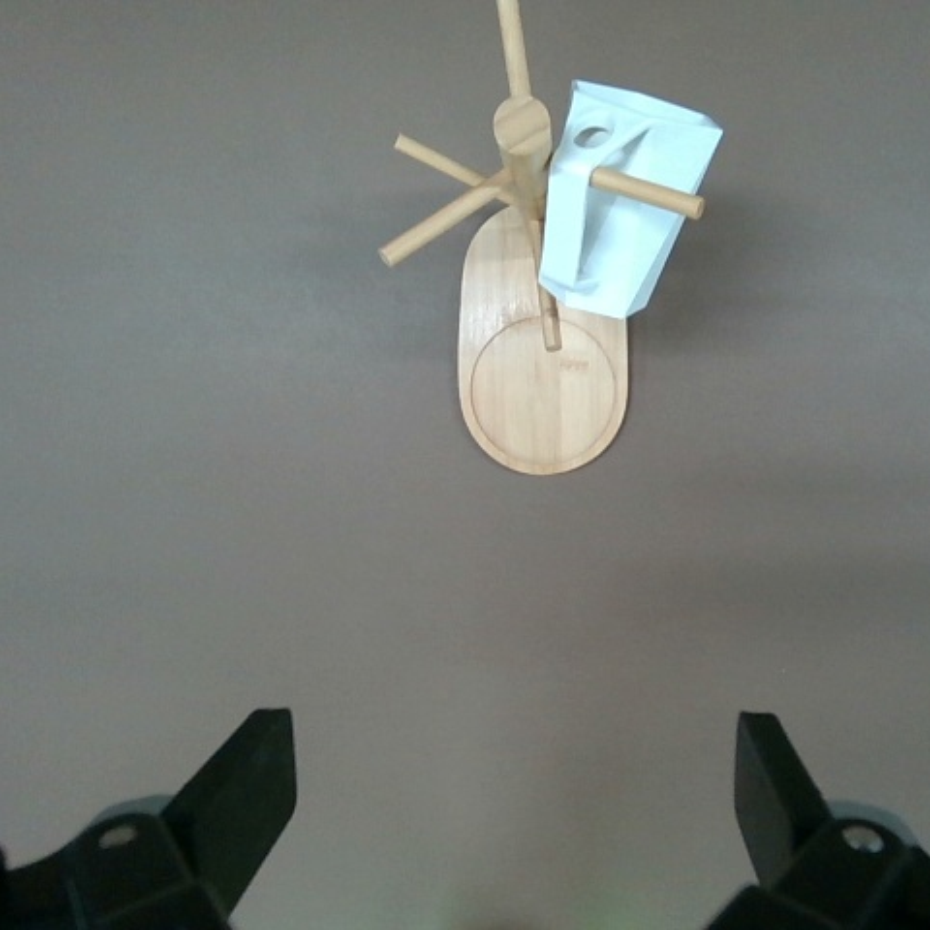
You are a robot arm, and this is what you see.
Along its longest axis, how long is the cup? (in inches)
4.3 inches
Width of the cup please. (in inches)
2.8 inches
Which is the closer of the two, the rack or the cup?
The cup
